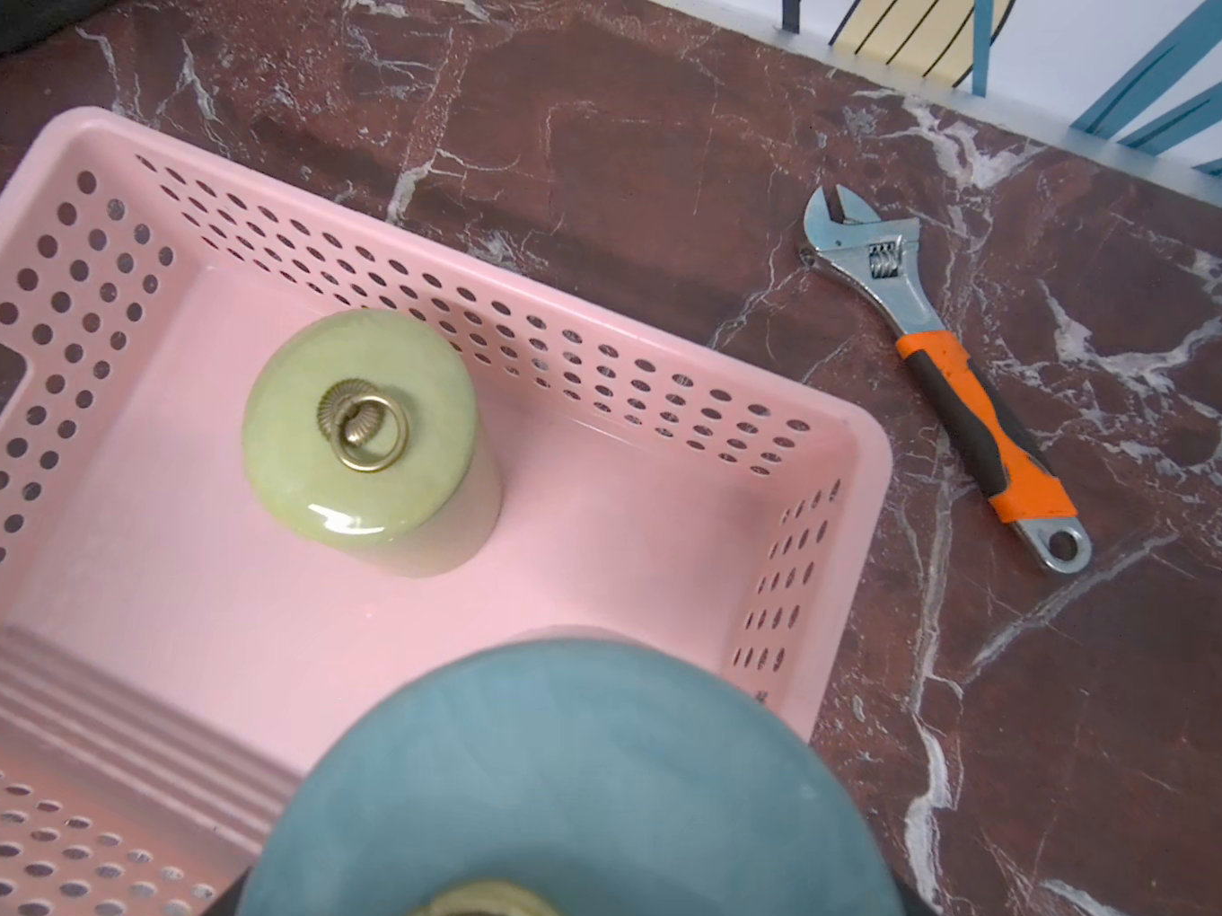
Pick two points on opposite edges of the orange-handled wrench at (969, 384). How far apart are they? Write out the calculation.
True size: about 19.1 cm
Edges: (836, 202), (1091, 551)
Size in pixels = sqrt((1091 - 836)^2 + (551 - 202)^2) = 432 px
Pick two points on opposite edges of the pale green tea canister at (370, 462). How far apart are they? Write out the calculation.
True size: about 7.6 cm
Edges: (336, 548), (426, 327)
Size in pixels = sqrt((426 - 336)^2 + (548 - 327)^2) = 239 px
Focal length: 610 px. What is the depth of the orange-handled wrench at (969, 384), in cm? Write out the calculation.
Distance = focal length * true size / size in pixels = 610 * 19.1 / 432 = 27.0 cm
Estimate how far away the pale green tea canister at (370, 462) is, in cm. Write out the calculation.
Distance = focal length * true size / size in pixels = 610 * 7.6 / 239 = 19.4 cm
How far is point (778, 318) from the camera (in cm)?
30.2
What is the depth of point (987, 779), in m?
0.259
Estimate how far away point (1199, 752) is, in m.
0.259
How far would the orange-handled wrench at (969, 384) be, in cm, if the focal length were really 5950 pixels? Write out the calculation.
Distance = focal length * true size / size in pixels = 5950 * 19.1 / 432 = 263.1 cm
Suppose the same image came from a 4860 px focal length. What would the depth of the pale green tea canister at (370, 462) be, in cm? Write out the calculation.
Distance = focal length * true size / size in pixels = 4860 * 7.6 / 239 = 154.5 cm
